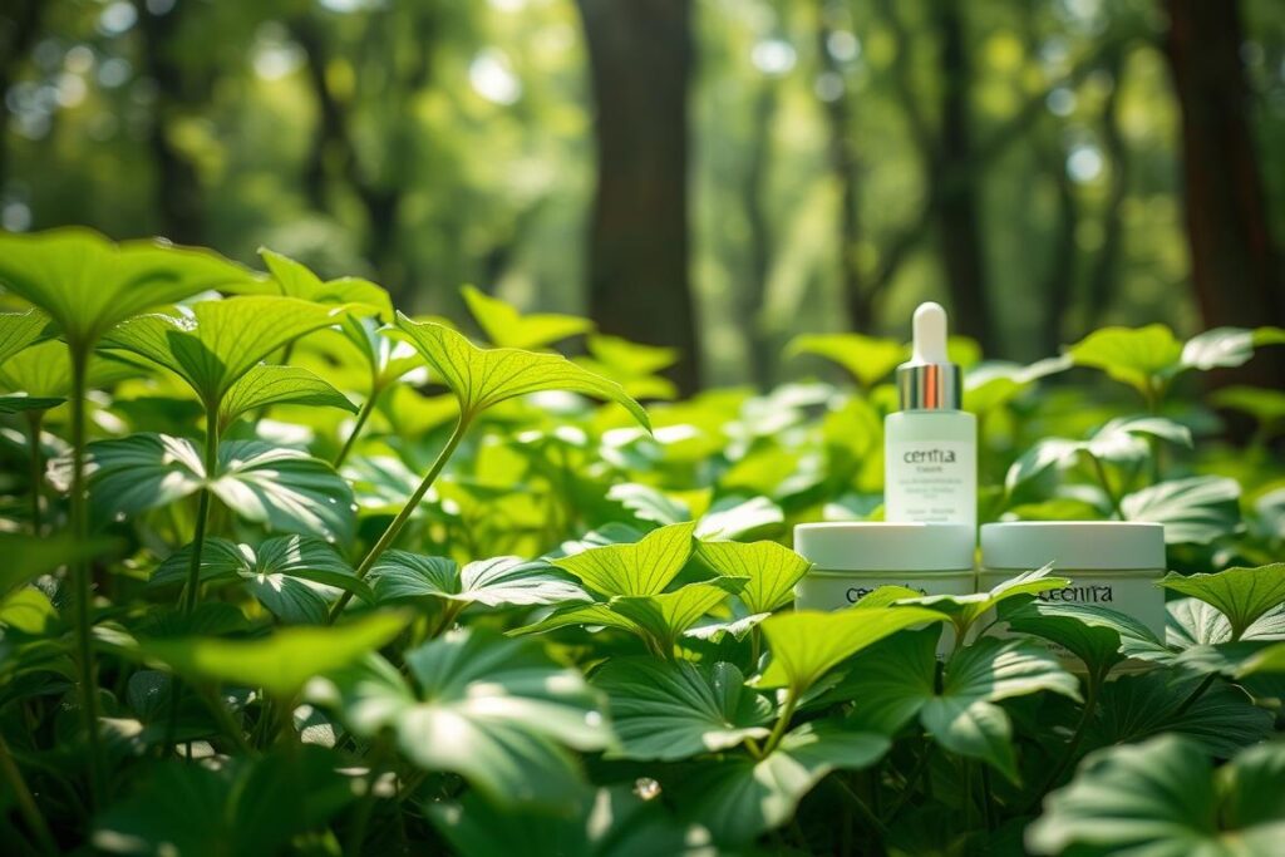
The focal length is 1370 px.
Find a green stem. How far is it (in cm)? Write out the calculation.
Position in the image: (84, 571)
Opposite edges: (72, 343), (92, 806)
Size in pixels = sqrt((92 - 72)**2 + (806 - 343)**2) = 463 px
Actual size ~ 14.6 cm
Depth = focal length * actual size / size in pixels = 1370 * 14.6 / 463 = 43.2 cm
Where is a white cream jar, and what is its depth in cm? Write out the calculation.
Position in the image: (1083, 564)
Opposite edges: (981, 541), (1160, 579)
Size in pixels = sqrt((1160 - 981)**2 + (579 - 541)**2) = 183 px
Actual size ~ 6.8 cm
Depth = focal length * actual size / size in pixels = 1370 * 6.8 / 183 = 50.9 cm
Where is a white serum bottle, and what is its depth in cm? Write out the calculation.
Position in the image: (930, 434)
Opposite edges: (927, 304), (930, 522)
Size in pixels = sqrt((930 - 927)**2 + (522 - 304)**2) = 218 px
Actual size ~ 9.3 cm
Depth = focal length * actual size / size in pixels = 1370 * 9.3 / 218 = 58.4 cm
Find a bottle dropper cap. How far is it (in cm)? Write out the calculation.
Position in the image: (929, 365)
Opposite edges: (929, 301), (929, 409)
Size in pixels = 409 - 301 = 108 px
Actual size ~ 4.7 cm
Depth = focal length * actual size / size in pixels = 1370 * 4.7 / 108 = 59.6 cm
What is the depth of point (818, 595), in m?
0.519
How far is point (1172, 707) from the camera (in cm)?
48.0
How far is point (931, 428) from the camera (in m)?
0.578
